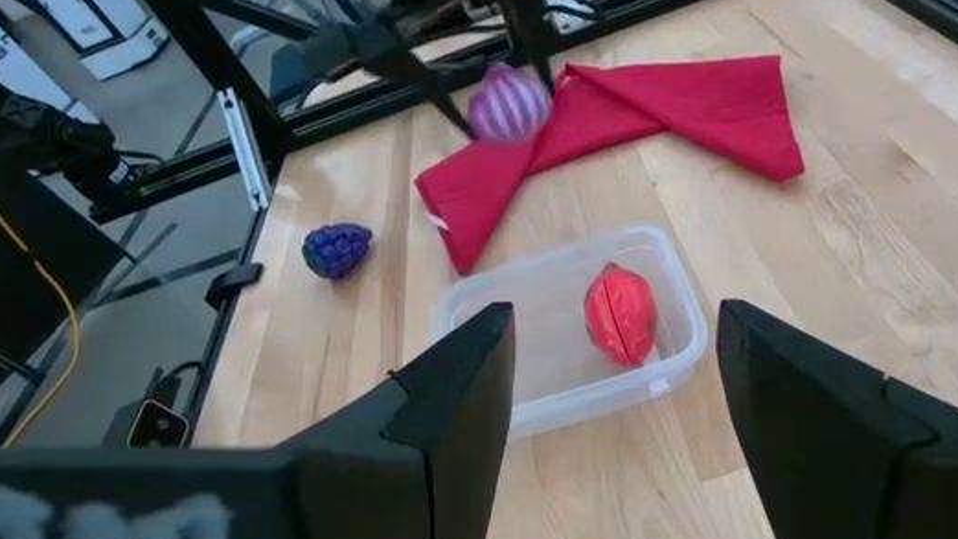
[request] Which direction should the gripper move sideways to give the red fruit at x=618, y=302 a wide berth?
[reply] Left
[request] what move in the camera's directions, left/right, up/down and forward/back, gets the red fruit at x=618, y=302 to where the purple-and-white striped ball at x=512, y=102 is? Give it in centimetres.
[reply] 6.7 centimetres to the left, 12.3 centimetres up and 3.3 centimetres back
